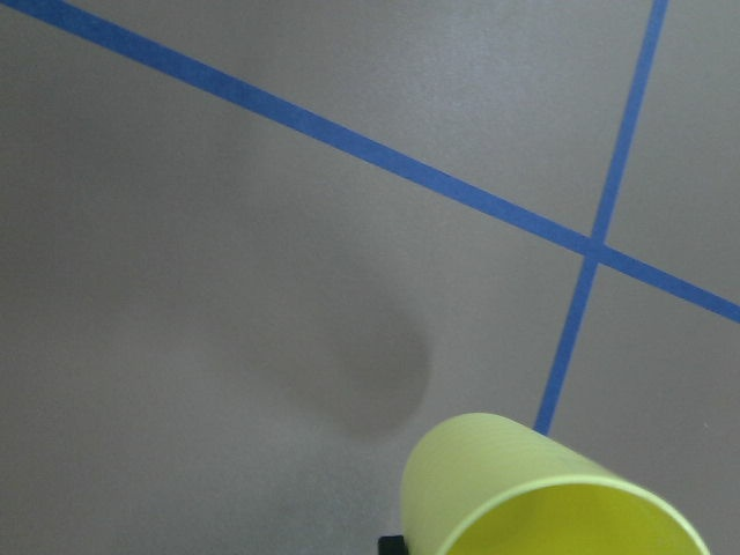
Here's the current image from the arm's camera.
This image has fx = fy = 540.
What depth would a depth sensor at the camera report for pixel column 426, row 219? approximately 24.5 centimetres
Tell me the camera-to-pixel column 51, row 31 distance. approximately 19.2 centimetres
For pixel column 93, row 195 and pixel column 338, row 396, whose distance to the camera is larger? pixel column 338, row 396
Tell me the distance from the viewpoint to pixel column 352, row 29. approximately 23.0 centimetres
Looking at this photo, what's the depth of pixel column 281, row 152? approximately 22.1 centimetres
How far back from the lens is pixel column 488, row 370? approximately 25.8 centimetres
